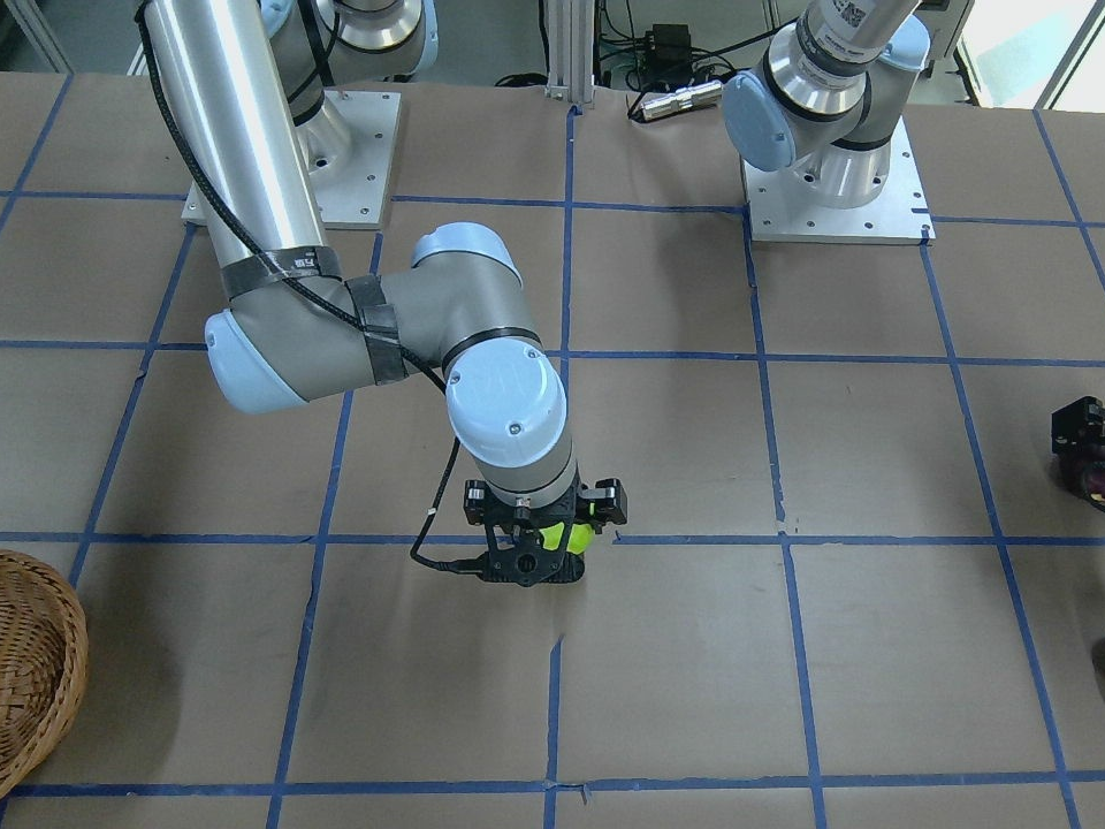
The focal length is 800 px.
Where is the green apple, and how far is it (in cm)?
(553, 533), 64.9 cm
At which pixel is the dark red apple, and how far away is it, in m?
(1073, 468), 0.877 m
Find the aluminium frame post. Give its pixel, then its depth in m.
(571, 24), 1.086 m
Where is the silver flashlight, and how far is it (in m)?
(683, 99), 1.186 m
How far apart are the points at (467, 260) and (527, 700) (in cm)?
42.7
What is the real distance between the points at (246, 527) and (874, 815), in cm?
68.2
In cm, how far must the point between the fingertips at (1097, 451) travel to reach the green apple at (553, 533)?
61.9
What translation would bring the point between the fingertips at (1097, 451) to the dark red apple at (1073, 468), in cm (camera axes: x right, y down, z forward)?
-2.5, 1.8, 0.3
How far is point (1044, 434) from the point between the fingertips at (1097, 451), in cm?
7.6
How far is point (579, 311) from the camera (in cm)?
100.0
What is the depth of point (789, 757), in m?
0.76
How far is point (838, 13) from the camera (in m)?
0.77
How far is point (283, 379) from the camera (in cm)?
55.0
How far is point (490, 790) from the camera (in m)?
0.73
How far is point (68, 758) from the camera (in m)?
0.72
